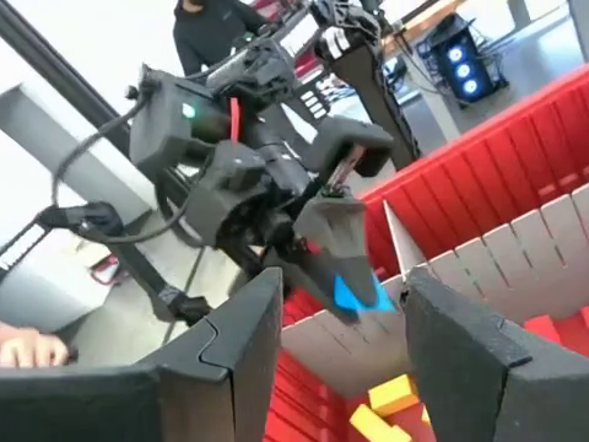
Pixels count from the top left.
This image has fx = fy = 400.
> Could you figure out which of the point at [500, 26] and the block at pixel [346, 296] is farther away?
point at [500, 26]
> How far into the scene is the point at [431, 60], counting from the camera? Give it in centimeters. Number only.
265.2
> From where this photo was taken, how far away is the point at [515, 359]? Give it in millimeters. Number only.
59
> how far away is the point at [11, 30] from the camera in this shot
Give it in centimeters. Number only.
55.0
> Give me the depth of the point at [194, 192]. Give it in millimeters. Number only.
297
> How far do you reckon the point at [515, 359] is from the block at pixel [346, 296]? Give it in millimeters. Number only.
226
